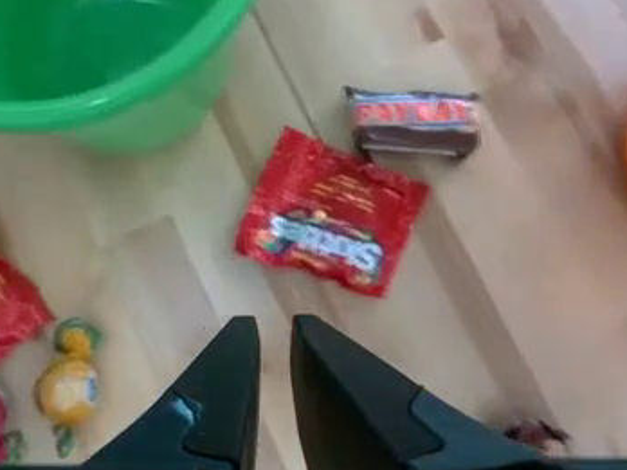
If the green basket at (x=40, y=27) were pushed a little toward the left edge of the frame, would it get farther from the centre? yes
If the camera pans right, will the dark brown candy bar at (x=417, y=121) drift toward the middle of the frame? yes
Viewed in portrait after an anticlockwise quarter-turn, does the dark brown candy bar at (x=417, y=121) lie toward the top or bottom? top
